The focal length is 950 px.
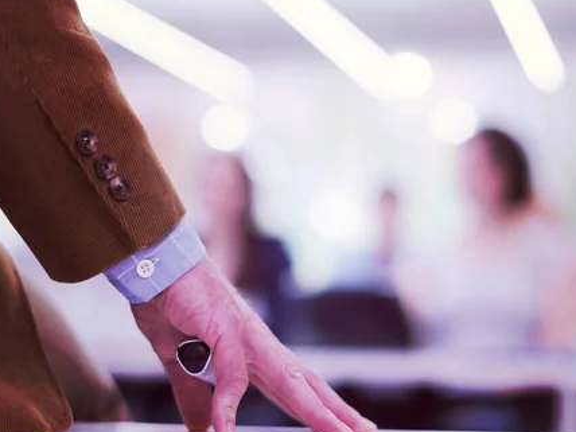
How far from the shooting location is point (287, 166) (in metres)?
6.78

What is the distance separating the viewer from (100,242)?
80 centimetres

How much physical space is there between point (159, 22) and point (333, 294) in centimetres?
263

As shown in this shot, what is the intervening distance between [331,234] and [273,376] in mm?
5840

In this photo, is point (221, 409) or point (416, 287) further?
point (416, 287)

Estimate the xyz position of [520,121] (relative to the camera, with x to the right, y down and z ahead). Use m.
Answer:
(1.60, -0.65, 6.52)

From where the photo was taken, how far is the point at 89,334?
6834 mm

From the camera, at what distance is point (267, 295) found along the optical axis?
5.41 m

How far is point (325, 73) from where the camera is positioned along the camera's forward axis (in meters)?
6.91

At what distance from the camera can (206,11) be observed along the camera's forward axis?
249 inches

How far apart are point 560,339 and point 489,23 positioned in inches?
84.0

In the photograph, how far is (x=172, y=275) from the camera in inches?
32.9

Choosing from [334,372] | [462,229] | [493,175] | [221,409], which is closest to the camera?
[221,409]

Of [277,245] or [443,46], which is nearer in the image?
[277,245]

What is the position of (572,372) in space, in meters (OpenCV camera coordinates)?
(1.01, 0.56, 3.34)

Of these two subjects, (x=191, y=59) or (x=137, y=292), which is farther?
(x=191, y=59)

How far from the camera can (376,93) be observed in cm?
675

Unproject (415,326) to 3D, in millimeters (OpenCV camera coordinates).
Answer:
(813, 706, 6055)

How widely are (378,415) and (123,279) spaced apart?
3082mm

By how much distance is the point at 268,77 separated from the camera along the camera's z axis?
6918mm

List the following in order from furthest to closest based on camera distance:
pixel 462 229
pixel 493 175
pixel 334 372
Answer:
pixel 462 229 > pixel 493 175 > pixel 334 372

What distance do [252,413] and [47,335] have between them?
3.45 metres

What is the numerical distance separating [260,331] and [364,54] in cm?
591
